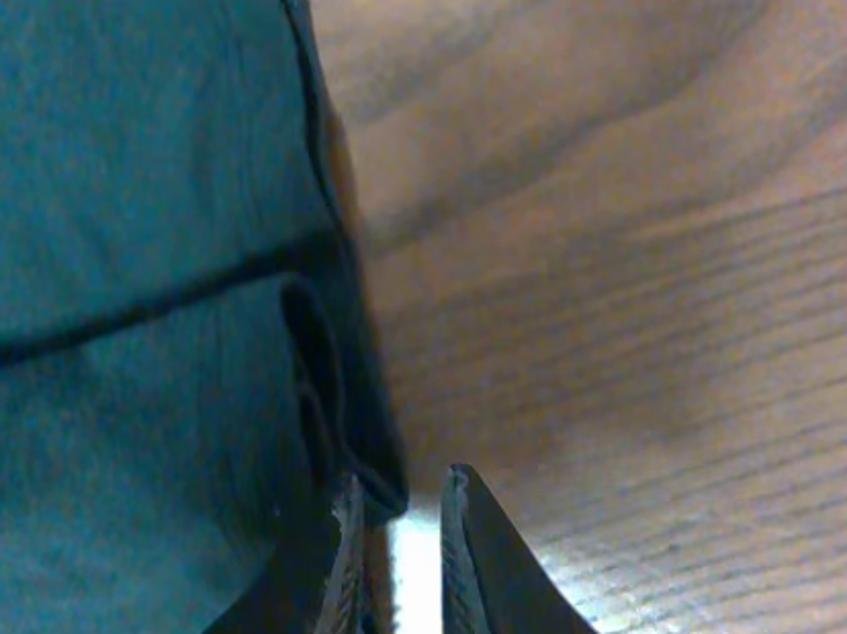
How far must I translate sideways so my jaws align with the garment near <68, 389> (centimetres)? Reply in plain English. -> The side-to-side move that centers the gripper on the garment near <68, 389> is 6.6 centimetres left.
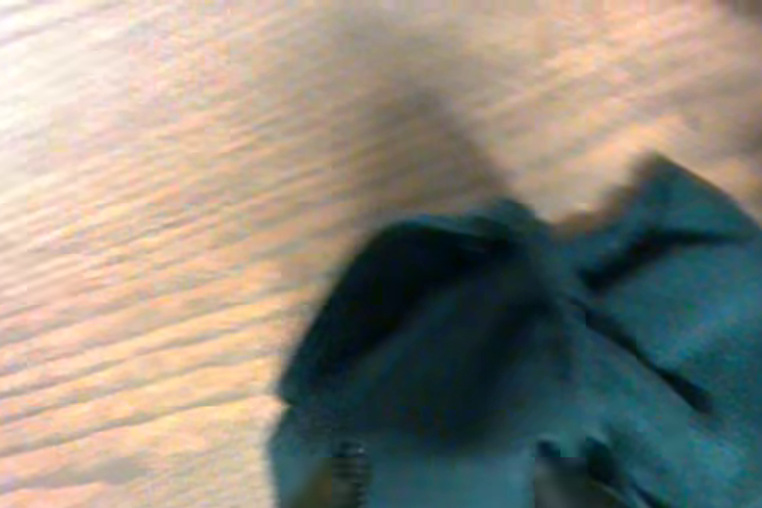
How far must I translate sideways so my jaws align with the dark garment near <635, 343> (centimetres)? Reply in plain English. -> The side-to-side move that centers the gripper on the dark garment near <635, 343> is 7.5 centimetres right.
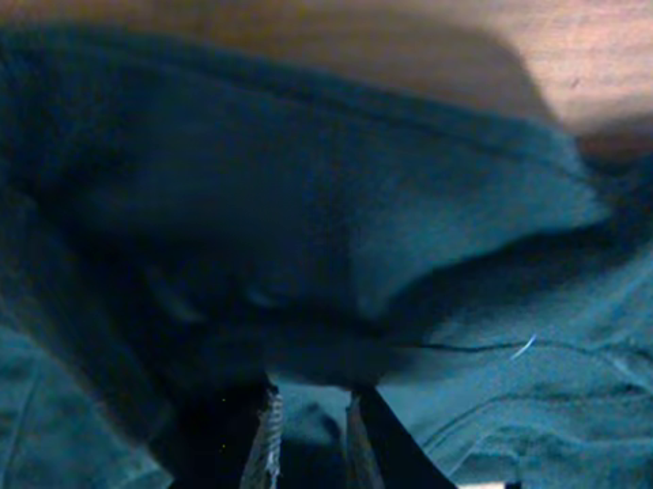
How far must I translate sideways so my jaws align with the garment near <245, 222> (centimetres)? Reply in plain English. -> The side-to-side move that centers the gripper on the garment near <245, 222> is 1.3 centimetres left.
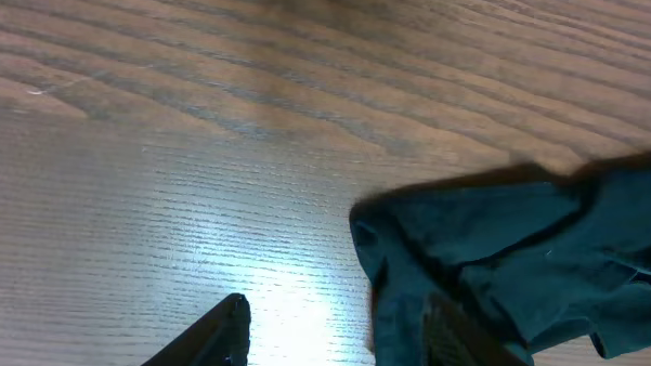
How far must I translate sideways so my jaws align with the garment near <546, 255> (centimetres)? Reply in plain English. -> The side-to-side move that centers the gripper on the garment near <546, 255> is 14.4 centimetres right.
